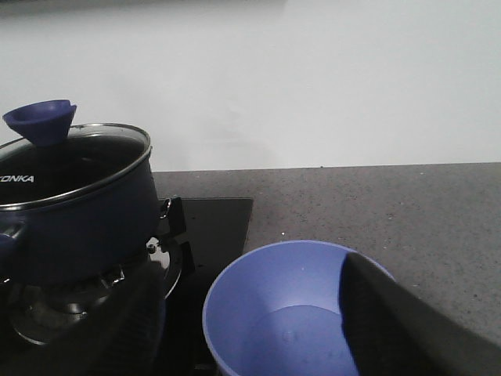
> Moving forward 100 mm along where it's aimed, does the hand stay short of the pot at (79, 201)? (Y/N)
Y
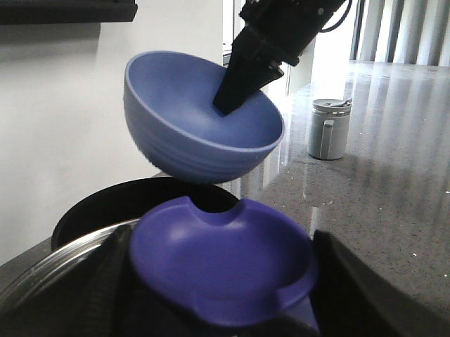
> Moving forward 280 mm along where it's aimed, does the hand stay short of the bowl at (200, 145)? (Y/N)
N
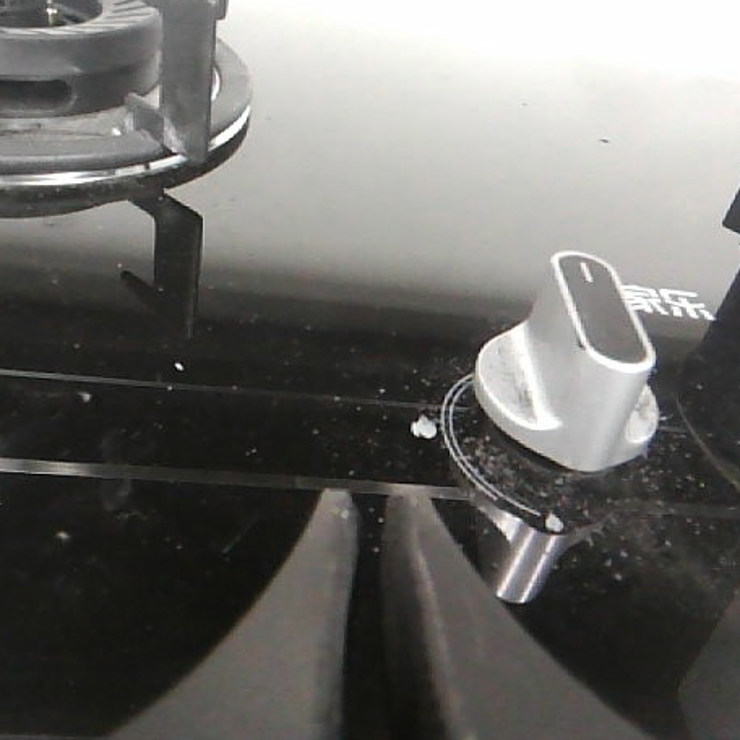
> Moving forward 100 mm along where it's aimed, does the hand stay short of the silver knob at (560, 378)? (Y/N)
N
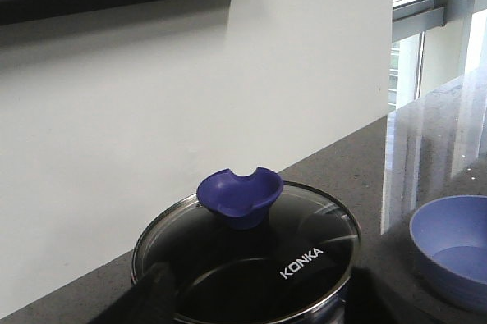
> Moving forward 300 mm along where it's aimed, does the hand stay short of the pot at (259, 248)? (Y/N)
N
